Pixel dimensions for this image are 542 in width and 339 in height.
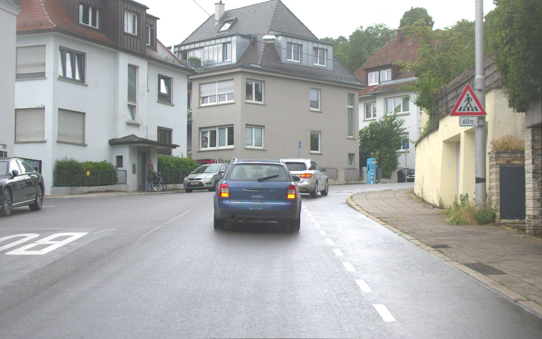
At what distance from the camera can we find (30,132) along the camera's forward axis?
46.8m

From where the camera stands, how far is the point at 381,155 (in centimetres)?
7196

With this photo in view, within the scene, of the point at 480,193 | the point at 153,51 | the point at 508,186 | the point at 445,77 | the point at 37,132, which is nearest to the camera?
the point at 508,186

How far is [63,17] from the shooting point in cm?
4743

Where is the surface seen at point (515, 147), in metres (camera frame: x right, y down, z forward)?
(5.43, -0.41, 21.35)

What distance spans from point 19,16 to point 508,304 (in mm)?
31890

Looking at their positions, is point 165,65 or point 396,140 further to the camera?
point 396,140

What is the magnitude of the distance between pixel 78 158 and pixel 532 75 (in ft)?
109

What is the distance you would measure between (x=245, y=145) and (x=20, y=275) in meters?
51.5

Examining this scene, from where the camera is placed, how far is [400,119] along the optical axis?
7245 cm

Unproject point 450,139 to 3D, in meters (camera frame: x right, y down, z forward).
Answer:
(5.35, -0.77, 28.46)

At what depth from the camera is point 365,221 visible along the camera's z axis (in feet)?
76.2

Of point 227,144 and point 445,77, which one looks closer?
point 445,77

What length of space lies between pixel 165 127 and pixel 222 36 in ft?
64.8

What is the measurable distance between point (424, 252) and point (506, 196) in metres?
6.02

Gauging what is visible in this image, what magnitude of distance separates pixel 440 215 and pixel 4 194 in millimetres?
10958

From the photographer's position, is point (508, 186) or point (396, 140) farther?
point (396, 140)

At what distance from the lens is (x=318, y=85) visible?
68.1 meters

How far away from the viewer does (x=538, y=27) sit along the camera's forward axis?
1596cm

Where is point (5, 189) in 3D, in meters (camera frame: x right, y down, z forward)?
(-6.53, 0.57, 23.93)

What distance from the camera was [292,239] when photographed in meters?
17.6

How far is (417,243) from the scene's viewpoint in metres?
17.7

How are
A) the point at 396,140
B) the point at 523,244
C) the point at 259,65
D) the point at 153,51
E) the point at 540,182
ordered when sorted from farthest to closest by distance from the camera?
the point at 396,140, the point at 259,65, the point at 153,51, the point at 540,182, the point at 523,244
